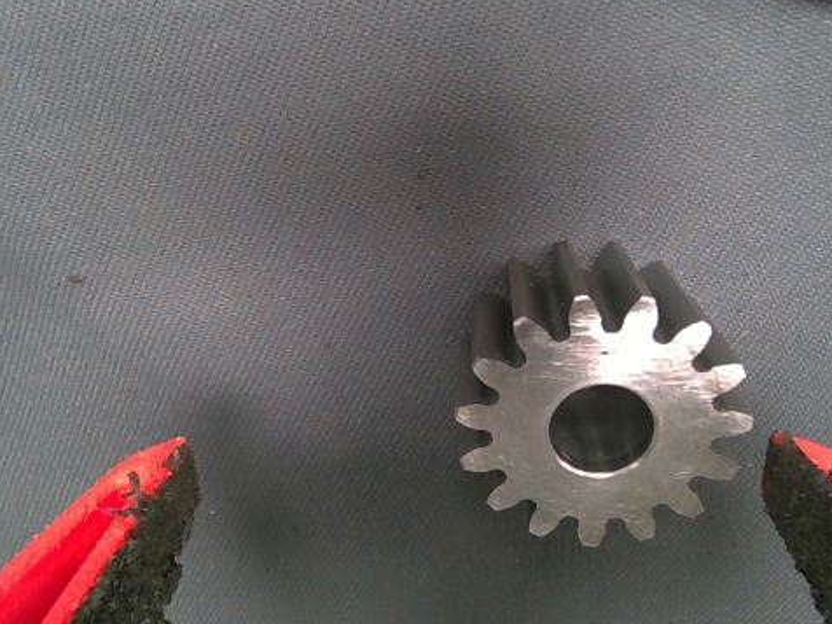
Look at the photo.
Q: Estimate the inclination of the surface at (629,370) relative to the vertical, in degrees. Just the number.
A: 88
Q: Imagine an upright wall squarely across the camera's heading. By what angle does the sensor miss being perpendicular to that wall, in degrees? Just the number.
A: 22
